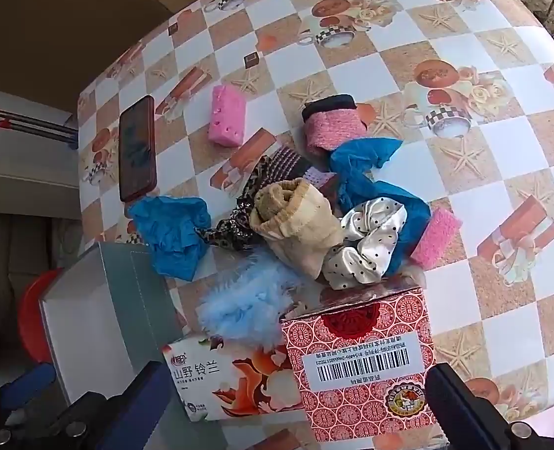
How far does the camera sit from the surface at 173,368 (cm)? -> Roughly 28.4 cm.
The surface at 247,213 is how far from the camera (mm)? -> Close to 280 mm.
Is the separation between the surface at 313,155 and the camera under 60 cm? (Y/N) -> Y
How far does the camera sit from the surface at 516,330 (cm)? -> Roughly 21.9 cm from the viewpoint.
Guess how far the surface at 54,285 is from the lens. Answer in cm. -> 34.5 cm, roughly.
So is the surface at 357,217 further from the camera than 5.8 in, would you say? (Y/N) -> Y
